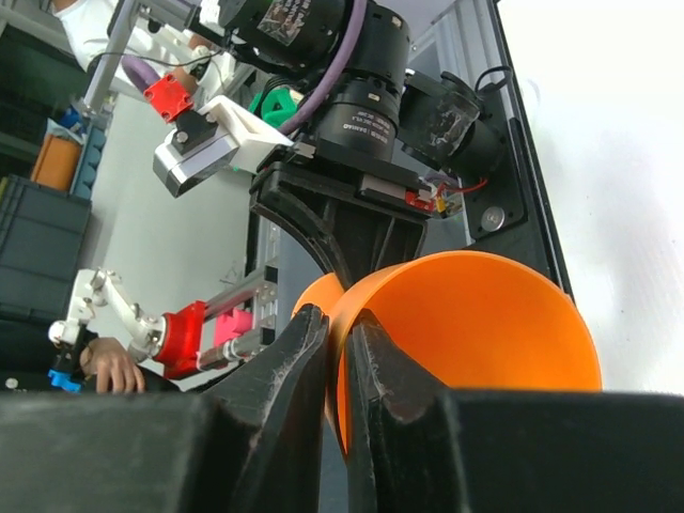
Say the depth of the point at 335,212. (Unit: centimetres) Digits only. 27.1
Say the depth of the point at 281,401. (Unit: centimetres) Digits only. 7.0
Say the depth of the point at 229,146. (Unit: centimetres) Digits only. 25.0
